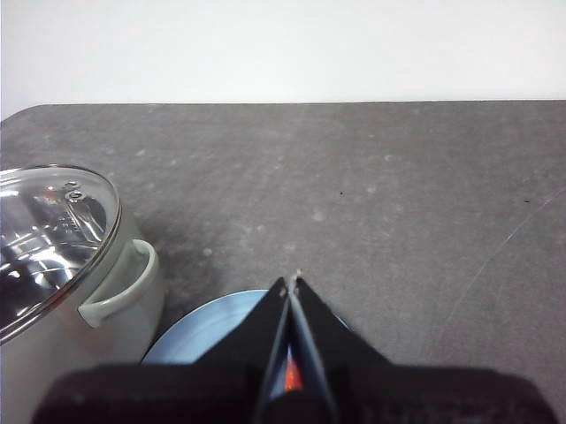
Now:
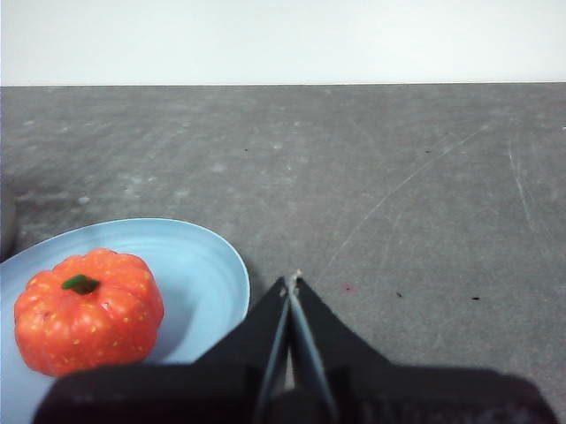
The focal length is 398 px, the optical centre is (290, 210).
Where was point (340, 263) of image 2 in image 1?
[447, 343]
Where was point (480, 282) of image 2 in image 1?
out of view
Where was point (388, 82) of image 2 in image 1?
[480, 97]
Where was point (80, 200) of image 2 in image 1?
[205, 251]
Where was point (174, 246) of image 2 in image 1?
hidden
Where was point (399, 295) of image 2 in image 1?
hidden
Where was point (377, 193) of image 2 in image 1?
[477, 256]
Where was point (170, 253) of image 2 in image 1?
hidden
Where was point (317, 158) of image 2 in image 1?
[412, 206]
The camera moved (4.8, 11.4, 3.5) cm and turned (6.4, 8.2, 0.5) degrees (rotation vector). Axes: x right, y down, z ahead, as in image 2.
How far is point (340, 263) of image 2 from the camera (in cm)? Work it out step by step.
Same point in image 1: (447, 343)
Lens distortion: small
Without the rotation = (447, 343) rotated by (-6.4, -8.2, -0.5) degrees = (391, 386)
Parallax in y = 386 - 263 = 123 px
Pixels from centre = 386 - 210 = 176 px
Depth = (focal length * move down - pixels from centre * move ahead) / parallax = (398 * 11.4 - 176 * 3.5) / 123 = (4537.2 - 616) / 123 = 3921.2 / 123 = 31.9 cm
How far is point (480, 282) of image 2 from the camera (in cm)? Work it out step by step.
Same point in image 1: out of view, so can't triangulate
Depth: about 29.8 cm
